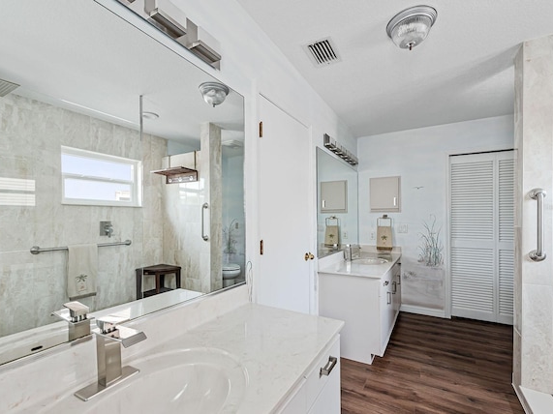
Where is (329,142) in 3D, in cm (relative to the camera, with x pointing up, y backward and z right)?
(63, -282, 52)

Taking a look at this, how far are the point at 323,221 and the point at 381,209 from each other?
1521 mm

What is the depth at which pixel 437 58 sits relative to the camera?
82.4 inches

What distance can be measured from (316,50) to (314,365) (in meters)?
1.88

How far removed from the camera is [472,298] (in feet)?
11.8

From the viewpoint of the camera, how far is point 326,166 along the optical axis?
298 cm

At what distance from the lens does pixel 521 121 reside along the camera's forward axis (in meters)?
1.96

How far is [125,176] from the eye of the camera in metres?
1.02

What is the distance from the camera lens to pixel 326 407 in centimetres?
114

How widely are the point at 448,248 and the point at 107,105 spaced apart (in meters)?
3.97

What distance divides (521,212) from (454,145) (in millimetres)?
1976

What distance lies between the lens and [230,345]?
104 centimetres

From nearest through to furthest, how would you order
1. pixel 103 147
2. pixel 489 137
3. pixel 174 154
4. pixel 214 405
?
pixel 214 405 → pixel 103 147 → pixel 174 154 → pixel 489 137

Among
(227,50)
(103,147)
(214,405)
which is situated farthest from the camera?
(227,50)

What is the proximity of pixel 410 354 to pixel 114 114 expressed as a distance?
3002 mm

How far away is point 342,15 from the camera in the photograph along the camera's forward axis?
1618 mm

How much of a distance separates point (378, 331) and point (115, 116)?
2526mm

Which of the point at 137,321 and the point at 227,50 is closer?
the point at 137,321

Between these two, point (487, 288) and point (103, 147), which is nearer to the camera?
point (103, 147)

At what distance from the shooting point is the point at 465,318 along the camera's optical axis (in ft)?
11.9

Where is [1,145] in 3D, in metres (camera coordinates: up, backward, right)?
(0.15, -0.70, -0.69)

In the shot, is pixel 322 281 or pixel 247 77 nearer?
pixel 247 77

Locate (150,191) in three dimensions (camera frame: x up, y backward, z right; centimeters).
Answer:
(6, -111, -50)
